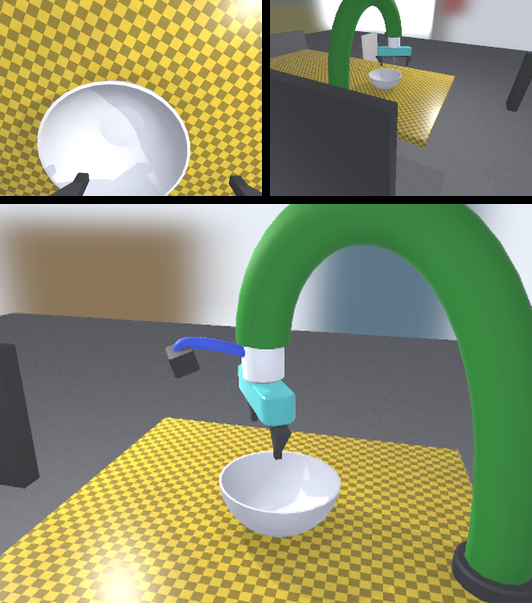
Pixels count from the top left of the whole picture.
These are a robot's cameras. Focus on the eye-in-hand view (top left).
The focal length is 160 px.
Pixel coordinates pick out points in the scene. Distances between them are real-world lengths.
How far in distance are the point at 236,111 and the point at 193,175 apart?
0.385 ft

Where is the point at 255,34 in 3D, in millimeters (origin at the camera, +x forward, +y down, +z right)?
(178, -73, 144)

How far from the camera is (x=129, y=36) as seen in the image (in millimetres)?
192

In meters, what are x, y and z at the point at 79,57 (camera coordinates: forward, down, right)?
(0.206, -0.049, -0.061)

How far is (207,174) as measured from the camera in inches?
9.57

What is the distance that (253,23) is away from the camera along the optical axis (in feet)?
0.572

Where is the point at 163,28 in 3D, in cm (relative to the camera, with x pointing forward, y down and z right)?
(18.6, -7.9, 3.8)

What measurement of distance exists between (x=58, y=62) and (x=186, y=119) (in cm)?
18.0

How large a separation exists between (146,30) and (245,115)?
0.558ft

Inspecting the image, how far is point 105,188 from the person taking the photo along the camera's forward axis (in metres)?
0.213

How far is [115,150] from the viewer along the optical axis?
0.776ft

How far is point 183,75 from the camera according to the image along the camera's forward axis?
0.200m

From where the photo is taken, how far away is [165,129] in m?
0.203

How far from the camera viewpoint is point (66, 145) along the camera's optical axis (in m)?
0.207

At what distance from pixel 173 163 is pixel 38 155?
19.7cm

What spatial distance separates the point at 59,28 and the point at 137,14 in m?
0.091

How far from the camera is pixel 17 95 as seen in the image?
0.751ft

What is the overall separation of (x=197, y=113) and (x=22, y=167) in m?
0.272
